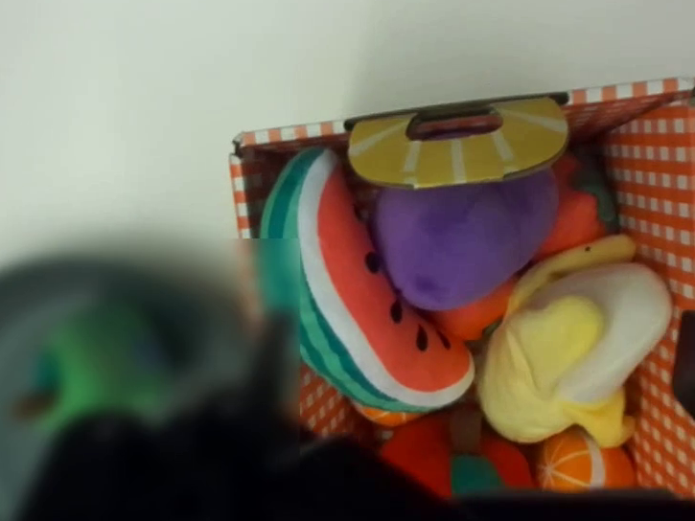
camera depth of the point at x=133, y=88	38.2 cm
estimated depth of the point at x=186, y=291	37.5 cm
spatial distance the point at x=481, y=383 to the point at x=684, y=389	18.7 cm
measured depth of the point at x=501, y=258	26.2 cm
camera depth of the point at x=481, y=383	33.8 cm
the point at x=69, y=112 depth (from camera)	39.0 cm
